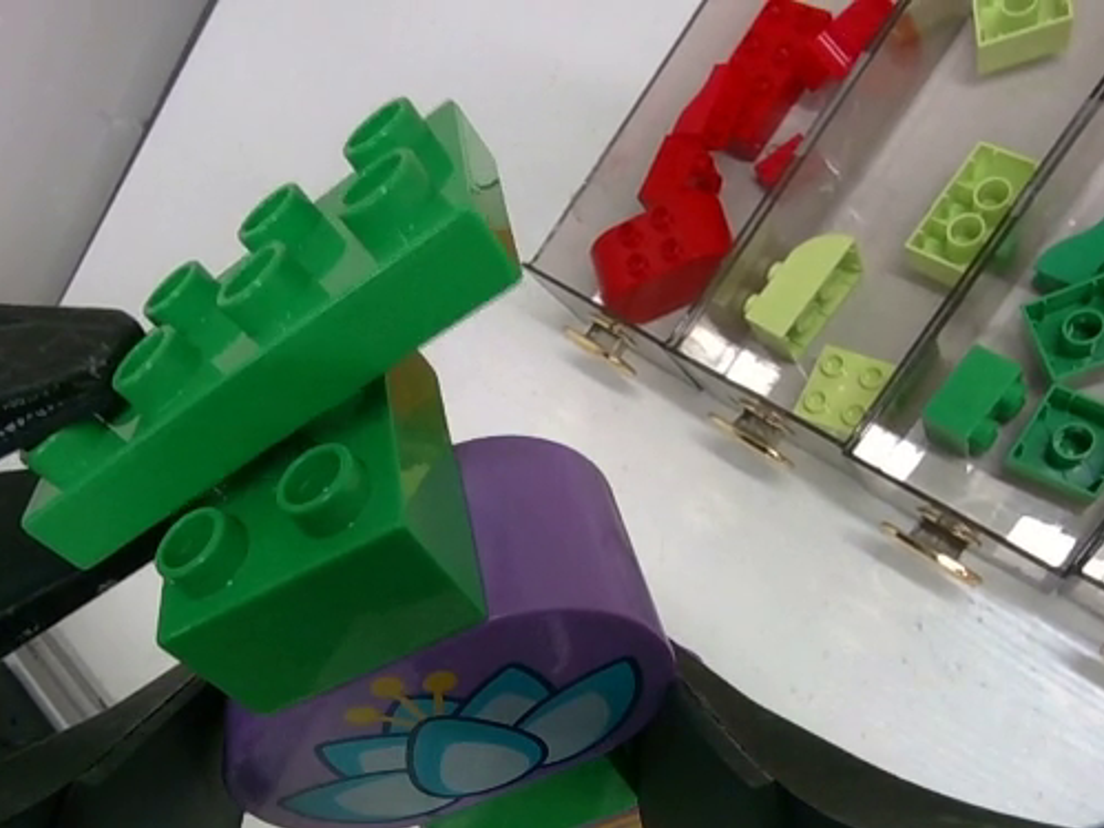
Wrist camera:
Query: Grasp planning: width of the lime brick at 808,286?
Result: 33 millimeters
Query: What's the z-distance of the green block at 350,277 from the camera?
Result: 88 millimeters
Query: Estimate the camera's range to the green brick at 1074,443.
Result: 317 millimeters
Query: Next, the distance between the lime brick at 808,286 and the green block at 350,277.
Result: 310 millimeters
